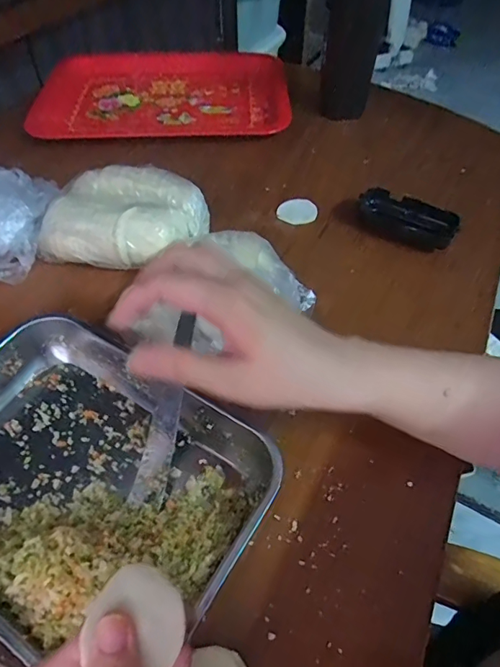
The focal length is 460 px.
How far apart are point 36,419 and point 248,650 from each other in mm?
234

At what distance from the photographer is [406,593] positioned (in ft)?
1.00

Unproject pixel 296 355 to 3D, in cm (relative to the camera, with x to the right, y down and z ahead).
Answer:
(2.7, 1.3, 27.0)

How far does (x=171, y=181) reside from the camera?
0.49 m

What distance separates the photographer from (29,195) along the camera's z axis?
477 mm

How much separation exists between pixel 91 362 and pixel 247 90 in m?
0.55

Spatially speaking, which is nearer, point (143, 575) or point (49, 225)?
point (143, 575)

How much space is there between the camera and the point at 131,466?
351mm

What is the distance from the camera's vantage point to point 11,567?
28.4cm

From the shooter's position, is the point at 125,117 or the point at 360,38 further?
the point at 125,117

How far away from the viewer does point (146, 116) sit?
718 mm

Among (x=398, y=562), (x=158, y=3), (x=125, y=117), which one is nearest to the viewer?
(x=398, y=562)

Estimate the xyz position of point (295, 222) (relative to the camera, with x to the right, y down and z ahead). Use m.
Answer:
(0.054, -0.133, 0.548)

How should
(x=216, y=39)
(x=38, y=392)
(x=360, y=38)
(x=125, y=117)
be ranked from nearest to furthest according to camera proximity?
(x=38, y=392), (x=360, y=38), (x=125, y=117), (x=216, y=39)

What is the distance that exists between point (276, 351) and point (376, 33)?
0.52m

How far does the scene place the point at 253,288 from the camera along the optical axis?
271mm

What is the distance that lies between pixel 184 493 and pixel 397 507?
6.17 inches

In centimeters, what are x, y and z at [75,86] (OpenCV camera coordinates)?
(-29.3, -41.4, 77.2)

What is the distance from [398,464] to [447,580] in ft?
0.62

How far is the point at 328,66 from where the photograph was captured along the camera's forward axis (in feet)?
2.45

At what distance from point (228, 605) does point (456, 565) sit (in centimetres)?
28.0

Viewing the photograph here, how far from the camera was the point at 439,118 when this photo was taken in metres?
0.68

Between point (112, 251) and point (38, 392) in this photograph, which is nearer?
point (38, 392)
